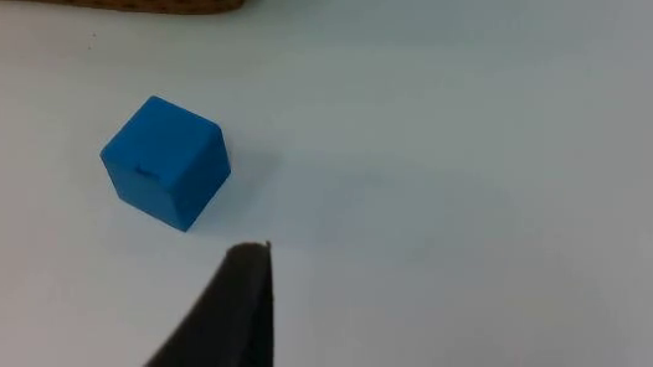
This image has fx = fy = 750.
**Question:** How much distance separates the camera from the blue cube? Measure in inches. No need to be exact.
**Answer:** Around 16 inches.

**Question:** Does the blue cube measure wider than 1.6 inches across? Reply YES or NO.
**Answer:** YES.

